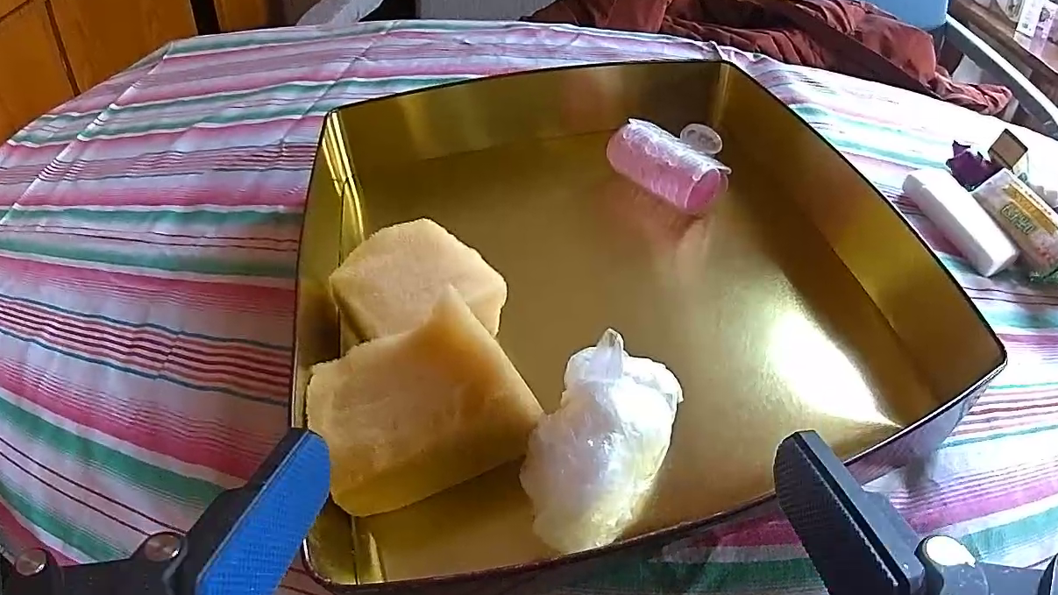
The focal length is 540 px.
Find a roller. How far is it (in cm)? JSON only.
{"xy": [667, 179], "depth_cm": 28.9}
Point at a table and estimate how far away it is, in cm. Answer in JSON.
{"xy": [115, 205], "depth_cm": 32.1}
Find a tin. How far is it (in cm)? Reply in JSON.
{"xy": [888, 222], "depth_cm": 23.5}
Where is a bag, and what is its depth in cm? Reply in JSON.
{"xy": [606, 440], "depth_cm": 15.8}
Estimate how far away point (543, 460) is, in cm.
16.0
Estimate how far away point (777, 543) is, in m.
0.171
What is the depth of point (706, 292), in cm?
26.2
